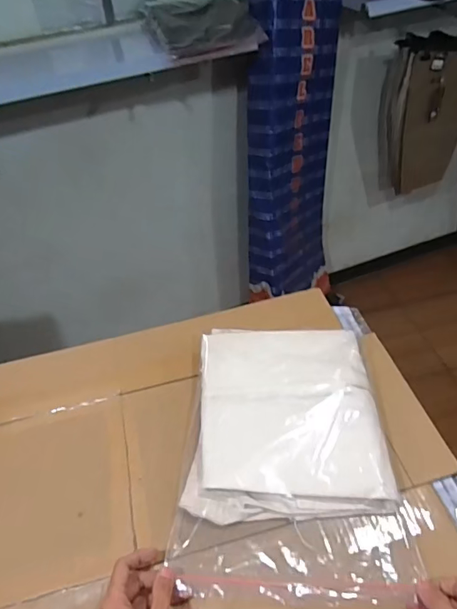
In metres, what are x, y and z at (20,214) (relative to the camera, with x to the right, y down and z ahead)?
(-0.764, -0.329, 1.636)

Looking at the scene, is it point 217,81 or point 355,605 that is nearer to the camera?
point 355,605

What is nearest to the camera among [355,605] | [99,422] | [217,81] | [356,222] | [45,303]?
[355,605]

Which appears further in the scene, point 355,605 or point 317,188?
point 317,188

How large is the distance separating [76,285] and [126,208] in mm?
374

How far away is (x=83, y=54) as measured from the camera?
1.476 meters

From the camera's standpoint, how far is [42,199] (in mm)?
1651

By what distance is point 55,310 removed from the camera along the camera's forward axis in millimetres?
1798

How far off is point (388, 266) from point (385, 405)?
171.8 cm

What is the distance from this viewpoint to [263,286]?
5.719 ft

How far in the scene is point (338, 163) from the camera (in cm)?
199.0

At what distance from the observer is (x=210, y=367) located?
0.677 metres

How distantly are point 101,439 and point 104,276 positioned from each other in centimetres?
125.5

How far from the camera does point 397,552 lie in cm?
51.5

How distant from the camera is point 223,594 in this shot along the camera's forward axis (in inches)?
19.95

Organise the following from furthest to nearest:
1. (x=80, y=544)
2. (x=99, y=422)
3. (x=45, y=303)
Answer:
1. (x=45, y=303)
2. (x=99, y=422)
3. (x=80, y=544)

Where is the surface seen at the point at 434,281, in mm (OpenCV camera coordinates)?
(1035, -116, 2247)

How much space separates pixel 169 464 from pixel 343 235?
170.9cm

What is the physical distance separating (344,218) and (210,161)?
28.00 inches

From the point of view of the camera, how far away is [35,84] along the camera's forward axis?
145.2 cm

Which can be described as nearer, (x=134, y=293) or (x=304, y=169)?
(x=304, y=169)

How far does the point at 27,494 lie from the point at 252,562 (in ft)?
1.051

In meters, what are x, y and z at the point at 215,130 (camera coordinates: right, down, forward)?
(-0.052, -0.666, 1.707)
